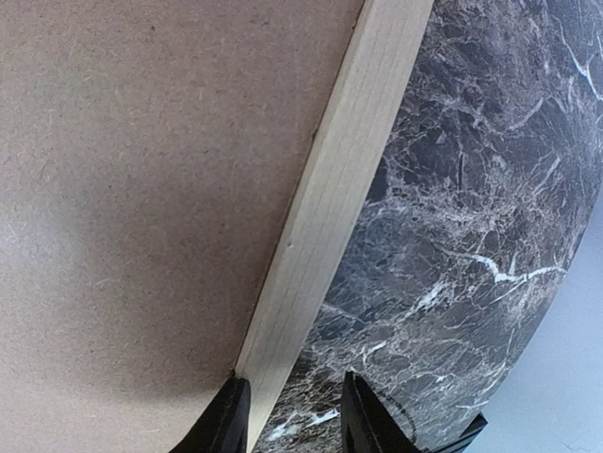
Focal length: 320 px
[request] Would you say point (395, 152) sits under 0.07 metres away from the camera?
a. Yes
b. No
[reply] b
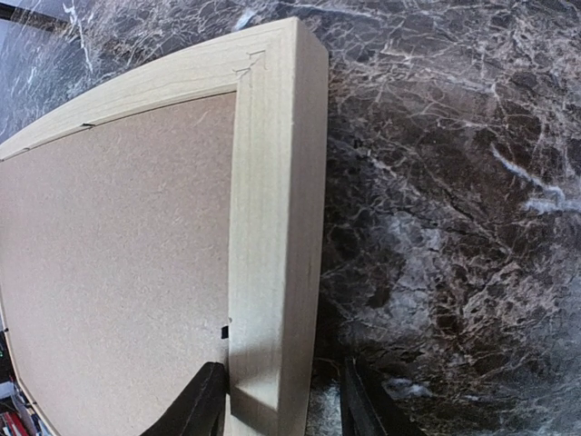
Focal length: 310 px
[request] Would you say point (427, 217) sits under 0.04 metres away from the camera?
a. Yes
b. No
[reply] b
